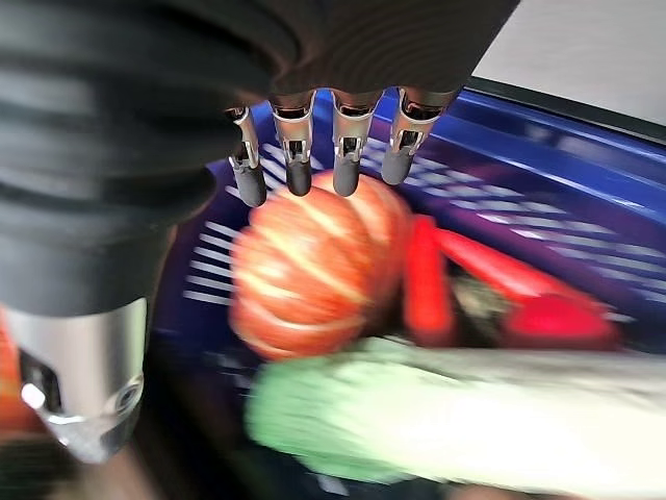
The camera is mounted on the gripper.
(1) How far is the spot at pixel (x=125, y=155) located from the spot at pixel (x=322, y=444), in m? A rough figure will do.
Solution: around 0.25 m
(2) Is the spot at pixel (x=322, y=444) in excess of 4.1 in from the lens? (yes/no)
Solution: yes
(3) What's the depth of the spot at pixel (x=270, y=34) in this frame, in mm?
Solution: around 55 mm
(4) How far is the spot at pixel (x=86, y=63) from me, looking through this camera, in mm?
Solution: around 40 mm
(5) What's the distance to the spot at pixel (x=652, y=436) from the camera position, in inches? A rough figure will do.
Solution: around 6 in
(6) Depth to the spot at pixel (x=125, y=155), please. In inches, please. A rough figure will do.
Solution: around 2 in
